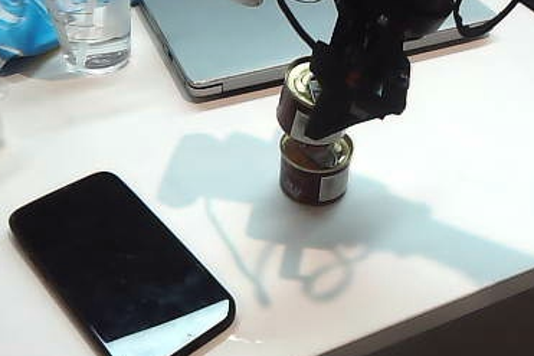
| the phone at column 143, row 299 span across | 8.3 cm |
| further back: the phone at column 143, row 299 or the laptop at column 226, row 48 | the laptop |
